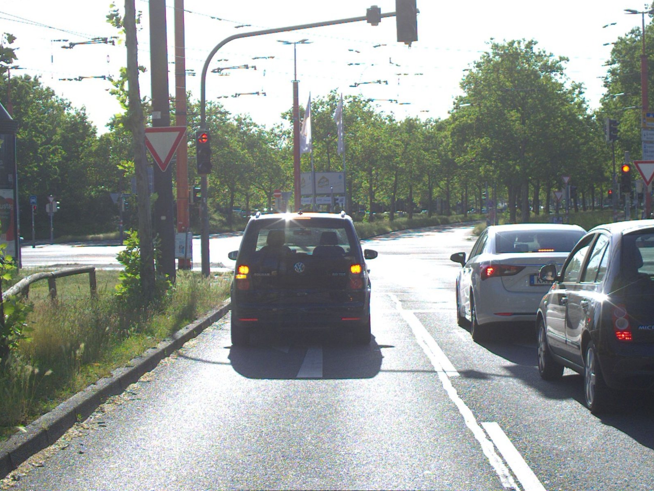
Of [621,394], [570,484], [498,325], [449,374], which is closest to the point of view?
[570,484]

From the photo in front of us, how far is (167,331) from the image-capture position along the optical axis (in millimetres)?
17243

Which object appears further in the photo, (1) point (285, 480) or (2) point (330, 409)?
(2) point (330, 409)

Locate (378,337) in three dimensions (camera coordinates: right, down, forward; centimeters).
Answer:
(63, 111, 1710)

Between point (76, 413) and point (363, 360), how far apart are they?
560cm

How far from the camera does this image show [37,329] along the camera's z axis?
12415 millimetres

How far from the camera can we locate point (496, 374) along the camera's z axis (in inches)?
545

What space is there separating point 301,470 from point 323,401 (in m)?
3.17

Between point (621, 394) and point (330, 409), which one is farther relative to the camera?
point (330, 409)

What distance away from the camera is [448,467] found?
8694 mm

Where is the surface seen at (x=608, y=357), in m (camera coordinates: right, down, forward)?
(2.18, 0.86, 10.86)

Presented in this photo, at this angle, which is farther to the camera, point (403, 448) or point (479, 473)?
point (403, 448)

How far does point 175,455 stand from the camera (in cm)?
915

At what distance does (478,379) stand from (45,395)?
14.5 feet

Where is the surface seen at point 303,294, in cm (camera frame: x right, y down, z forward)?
(-28, 58, 1662)

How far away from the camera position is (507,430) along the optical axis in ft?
33.7

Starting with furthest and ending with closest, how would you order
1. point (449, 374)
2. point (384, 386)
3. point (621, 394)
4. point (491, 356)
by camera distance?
point (491, 356)
point (449, 374)
point (384, 386)
point (621, 394)

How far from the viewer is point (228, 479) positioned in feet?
27.3

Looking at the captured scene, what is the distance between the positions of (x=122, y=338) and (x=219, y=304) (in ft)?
27.7

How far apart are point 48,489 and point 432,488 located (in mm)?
2204

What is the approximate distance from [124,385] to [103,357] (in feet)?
5.01

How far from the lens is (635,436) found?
33.5 ft

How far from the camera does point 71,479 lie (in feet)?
27.3
